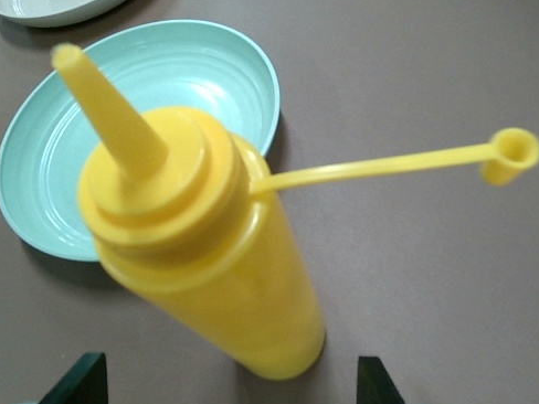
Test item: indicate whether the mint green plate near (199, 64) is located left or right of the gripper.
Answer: left
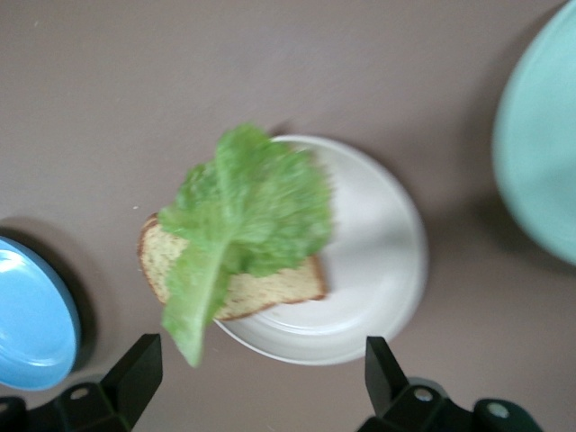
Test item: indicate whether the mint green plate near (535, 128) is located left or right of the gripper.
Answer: right
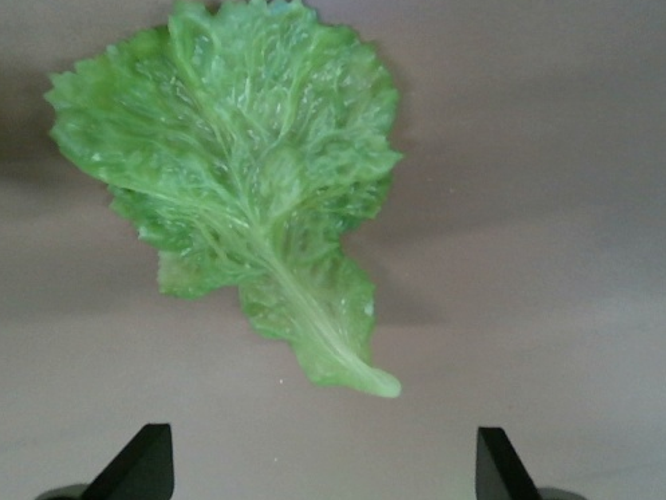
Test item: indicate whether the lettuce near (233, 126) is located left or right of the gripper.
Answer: left
